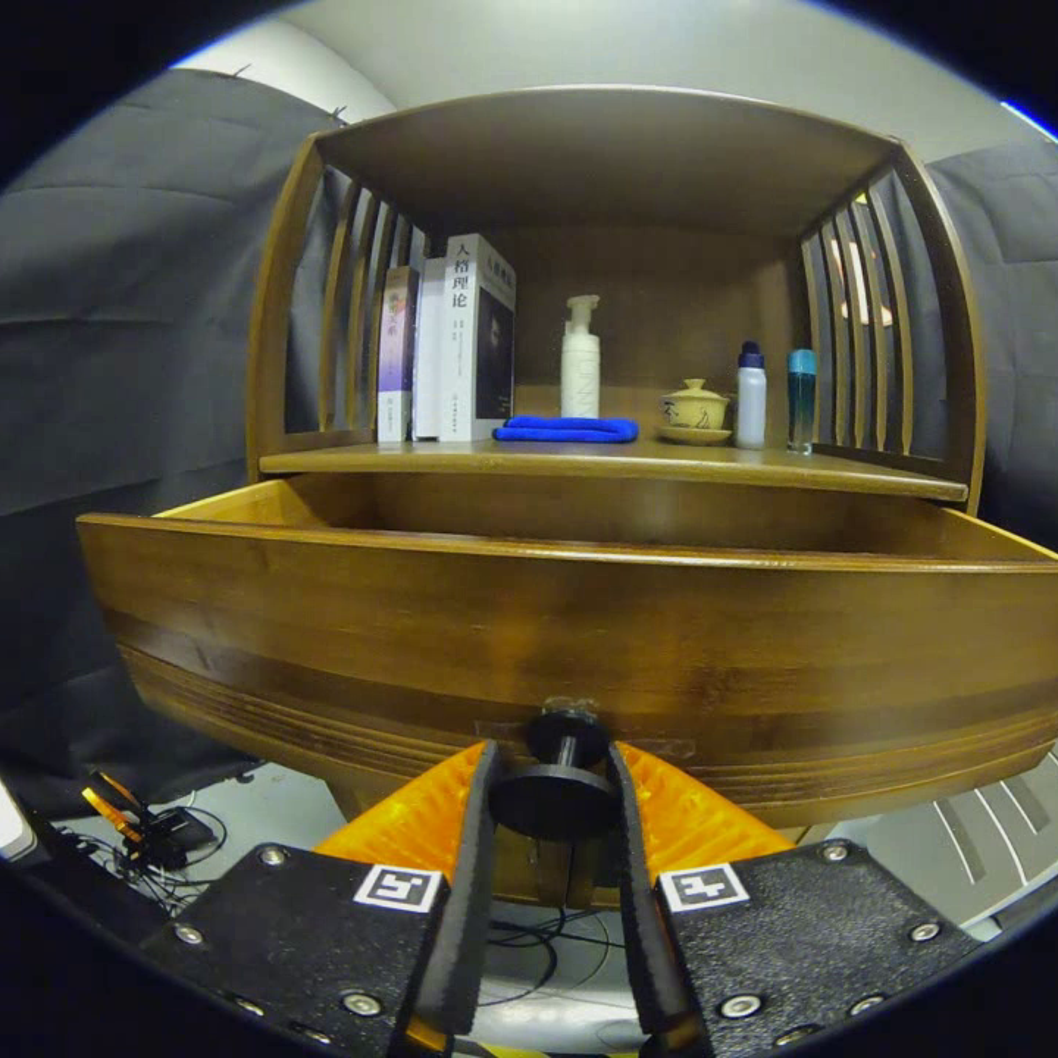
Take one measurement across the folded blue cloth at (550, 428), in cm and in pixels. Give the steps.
True size ≈ 14.6 cm
Edges: (500, 427), (638, 431)
Size in pixels = √((638 − 500)² + (431 − 427)²) = 138 px
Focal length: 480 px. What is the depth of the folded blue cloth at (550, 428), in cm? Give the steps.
Depth = focal length × true size ÷ size in pixels = 480 × 14.6 ÷ 138 = 50.8 cm
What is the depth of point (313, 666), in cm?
15.3
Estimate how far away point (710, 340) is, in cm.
56.9
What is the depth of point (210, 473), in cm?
77.4
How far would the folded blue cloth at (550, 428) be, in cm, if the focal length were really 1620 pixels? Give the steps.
Depth = focal length × true size ÷ size in pixels = 1620 × 14.6 ÷ 138 = 171.4 cm
